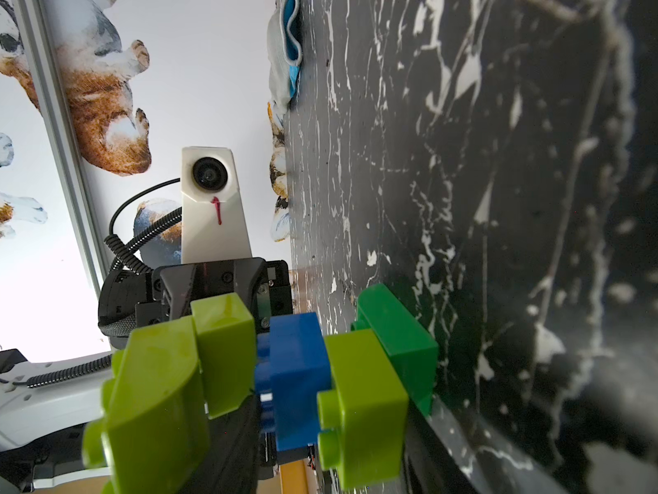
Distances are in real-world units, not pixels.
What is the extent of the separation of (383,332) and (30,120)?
77.5cm

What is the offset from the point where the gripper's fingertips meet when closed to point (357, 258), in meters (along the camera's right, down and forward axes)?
(0.015, -0.045, 0.068)

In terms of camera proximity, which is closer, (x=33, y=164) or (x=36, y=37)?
(x=36, y=37)

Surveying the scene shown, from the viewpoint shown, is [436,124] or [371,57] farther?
[371,57]

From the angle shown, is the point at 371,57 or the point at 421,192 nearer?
the point at 421,192

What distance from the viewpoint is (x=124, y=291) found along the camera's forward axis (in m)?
0.221

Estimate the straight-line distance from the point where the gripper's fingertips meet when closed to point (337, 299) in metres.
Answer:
0.123

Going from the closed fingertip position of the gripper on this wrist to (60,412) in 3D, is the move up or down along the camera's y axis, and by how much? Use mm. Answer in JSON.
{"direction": "down", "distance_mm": 84}

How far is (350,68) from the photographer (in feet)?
0.486

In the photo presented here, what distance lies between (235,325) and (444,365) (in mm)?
66

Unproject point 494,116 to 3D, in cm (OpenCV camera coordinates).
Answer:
(3.7, -2.7, 6.2)

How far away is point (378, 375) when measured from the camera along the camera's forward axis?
0.250ft

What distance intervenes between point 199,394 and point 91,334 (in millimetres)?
792

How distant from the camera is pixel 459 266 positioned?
0.076 m

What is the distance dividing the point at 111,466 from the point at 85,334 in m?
0.798

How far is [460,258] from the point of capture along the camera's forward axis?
7.6cm

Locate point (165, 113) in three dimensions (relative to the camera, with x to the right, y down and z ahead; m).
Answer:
(-0.335, -0.256, 0.576)

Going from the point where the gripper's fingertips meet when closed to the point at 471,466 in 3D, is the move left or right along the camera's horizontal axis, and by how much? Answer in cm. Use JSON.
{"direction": "right", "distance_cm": 3.9}

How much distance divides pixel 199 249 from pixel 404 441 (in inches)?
6.28

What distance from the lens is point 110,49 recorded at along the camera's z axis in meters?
0.533

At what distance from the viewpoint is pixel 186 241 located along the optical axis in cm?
18.5

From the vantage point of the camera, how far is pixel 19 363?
0.265 metres

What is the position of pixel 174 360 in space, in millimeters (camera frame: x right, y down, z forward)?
(-40, 28, 73)

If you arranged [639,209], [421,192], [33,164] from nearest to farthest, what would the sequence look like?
1. [639,209]
2. [421,192]
3. [33,164]

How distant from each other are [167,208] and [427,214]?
25.94 inches

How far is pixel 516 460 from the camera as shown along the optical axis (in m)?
0.062

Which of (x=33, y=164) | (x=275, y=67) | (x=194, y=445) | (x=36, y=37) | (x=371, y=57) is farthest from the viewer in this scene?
(x=33, y=164)
